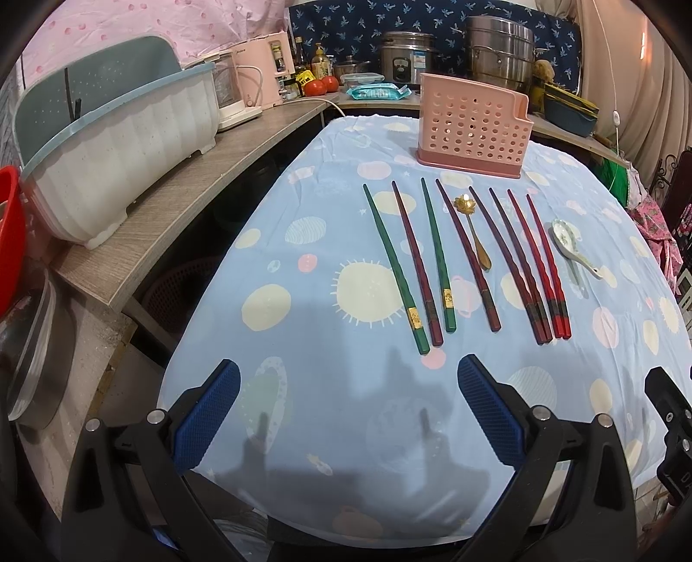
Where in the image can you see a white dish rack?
(117, 151)

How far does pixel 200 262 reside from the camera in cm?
58.3

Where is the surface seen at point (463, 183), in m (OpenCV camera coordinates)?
(0.167, -0.138, 0.335)

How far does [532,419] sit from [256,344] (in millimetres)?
193

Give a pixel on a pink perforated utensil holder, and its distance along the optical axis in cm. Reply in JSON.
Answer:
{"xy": [472, 133], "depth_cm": 31.9}

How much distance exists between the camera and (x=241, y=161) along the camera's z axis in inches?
13.86

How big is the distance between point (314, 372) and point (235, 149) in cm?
40.3

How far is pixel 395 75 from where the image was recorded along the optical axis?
0.783 metres

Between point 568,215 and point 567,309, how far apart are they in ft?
0.633

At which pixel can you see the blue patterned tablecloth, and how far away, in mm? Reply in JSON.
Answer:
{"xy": [303, 303], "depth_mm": 224}

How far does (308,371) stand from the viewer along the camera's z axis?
185 millimetres

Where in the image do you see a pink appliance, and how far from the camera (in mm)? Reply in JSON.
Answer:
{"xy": [260, 69], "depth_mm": 549}

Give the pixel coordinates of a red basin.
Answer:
[9,234]

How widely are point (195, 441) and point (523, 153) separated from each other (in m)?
0.502

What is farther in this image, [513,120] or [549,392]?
[513,120]

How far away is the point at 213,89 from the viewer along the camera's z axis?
1.203 ft

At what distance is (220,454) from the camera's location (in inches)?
5.61

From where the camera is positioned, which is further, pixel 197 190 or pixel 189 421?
pixel 197 190

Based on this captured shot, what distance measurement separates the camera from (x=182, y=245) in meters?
0.572

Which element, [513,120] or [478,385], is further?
[513,120]

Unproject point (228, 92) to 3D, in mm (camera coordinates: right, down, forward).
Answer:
(-298, -474, 497)

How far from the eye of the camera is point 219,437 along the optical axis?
0.151 m

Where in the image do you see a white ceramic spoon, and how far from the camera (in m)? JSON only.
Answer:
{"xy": [571, 247], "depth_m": 0.240}
